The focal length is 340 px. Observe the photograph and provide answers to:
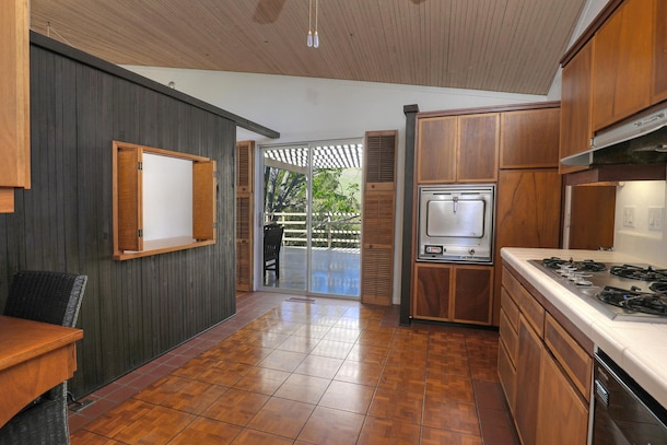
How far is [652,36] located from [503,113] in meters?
2.05

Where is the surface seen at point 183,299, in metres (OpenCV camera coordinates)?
(-1.37, 0.70, 3.11)

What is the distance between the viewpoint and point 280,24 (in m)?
3.24

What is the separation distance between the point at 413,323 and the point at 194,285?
229 centimetres

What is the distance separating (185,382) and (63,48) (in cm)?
227

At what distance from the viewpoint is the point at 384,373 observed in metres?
2.56

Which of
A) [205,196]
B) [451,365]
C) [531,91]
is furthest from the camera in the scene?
[531,91]

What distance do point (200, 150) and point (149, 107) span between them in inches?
25.8

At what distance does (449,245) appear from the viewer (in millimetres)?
3452

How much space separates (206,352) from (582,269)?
2.78 m

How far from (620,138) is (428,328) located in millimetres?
2578

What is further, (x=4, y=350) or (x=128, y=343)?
(x=128, y=343)

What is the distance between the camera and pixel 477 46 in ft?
10.1

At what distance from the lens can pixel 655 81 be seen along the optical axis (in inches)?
47.4

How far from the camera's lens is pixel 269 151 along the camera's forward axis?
16.6ft

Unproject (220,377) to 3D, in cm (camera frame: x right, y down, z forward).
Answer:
(-82, 113, 247)

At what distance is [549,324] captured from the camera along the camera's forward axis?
1.38m

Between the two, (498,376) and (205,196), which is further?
(205,196)

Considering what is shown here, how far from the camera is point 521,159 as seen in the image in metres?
3.21

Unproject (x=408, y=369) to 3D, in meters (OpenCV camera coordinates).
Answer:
(0.58, 1.14, 2.63)

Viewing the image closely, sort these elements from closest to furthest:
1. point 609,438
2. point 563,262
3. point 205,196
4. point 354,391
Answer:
point 609,438, point 563,262, point 354,391, point 205,196

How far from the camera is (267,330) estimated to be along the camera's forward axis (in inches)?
135

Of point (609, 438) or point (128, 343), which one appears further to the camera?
point (128, 343)
